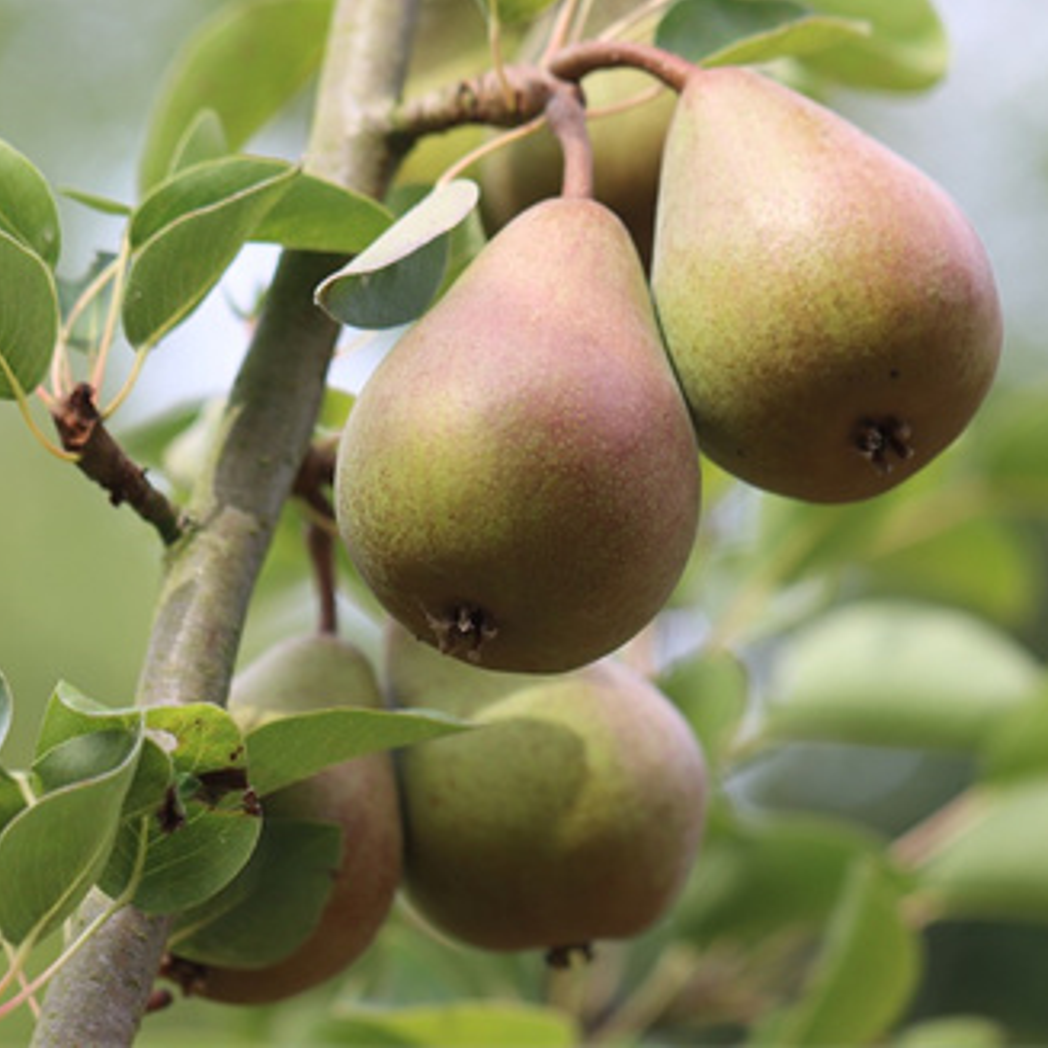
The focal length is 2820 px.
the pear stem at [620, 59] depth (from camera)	51 centimetres
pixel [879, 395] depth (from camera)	47 centimetres
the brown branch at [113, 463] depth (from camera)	49 centimetres
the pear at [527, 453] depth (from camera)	45 centimetres
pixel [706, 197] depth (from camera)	49 centimetres
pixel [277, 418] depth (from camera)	50 centimetres
